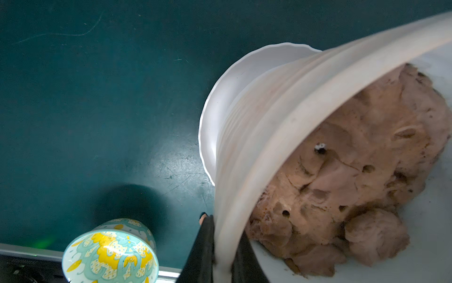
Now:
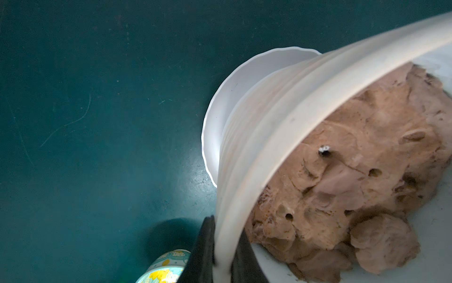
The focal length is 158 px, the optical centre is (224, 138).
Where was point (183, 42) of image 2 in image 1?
[223, 11]
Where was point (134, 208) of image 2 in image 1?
[101, 159]
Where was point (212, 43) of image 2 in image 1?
[249, 26]
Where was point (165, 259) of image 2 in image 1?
[119, 223]
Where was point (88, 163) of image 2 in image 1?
[68, 89]
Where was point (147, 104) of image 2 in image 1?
[161, 55]
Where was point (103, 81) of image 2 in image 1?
[122, 8]
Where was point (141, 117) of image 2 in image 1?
[150, 65]
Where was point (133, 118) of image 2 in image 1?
[140, 62]
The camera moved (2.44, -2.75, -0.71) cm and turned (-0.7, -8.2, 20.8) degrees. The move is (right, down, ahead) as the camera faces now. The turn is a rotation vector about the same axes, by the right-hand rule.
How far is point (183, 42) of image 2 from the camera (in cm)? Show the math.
Match in image 1: (223, 11)
Lens distortion: small, but non-square pixels can throw off triangulation
Estimated depth ~ 19.3 cm
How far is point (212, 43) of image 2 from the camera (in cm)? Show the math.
Match in image 1: (249, 26)
Lens distortion: small, but non-square pixels can throw off triangulation
Estimated depth ~ 19.4 cm
